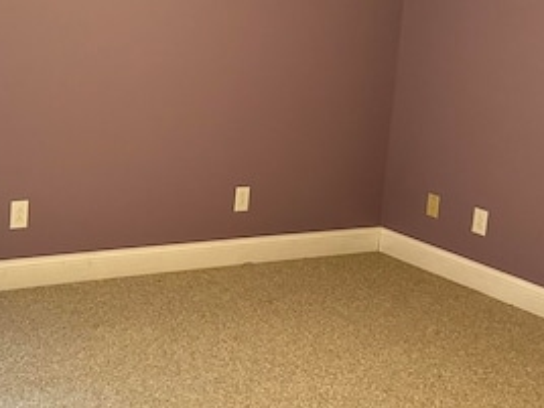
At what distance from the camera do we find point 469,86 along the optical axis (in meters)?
4.40

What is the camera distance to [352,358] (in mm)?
3483

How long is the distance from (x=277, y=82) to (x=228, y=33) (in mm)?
364

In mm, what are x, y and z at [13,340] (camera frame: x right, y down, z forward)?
(-906, 479, 3266)

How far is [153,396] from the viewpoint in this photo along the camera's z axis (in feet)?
9.76

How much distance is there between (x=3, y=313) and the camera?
3.49 m

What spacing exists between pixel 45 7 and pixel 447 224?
7.01ft

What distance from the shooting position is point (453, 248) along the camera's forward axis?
4554 mm

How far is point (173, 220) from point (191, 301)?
1.56 feet

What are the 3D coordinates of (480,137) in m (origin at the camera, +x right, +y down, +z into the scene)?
(0.92, -0.31, 4.39)

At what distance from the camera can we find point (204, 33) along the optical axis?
407cm

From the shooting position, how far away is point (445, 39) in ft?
14.7

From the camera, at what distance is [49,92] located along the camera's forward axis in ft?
12.1

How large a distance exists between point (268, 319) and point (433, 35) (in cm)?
166

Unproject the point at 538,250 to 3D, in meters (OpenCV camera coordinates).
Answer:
(1.10, 0.18, 4.20)

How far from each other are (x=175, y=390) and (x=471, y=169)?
198 centimetres

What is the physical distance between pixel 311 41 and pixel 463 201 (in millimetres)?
1005

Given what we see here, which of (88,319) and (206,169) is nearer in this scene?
(88,319)

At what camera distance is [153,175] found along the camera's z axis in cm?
409
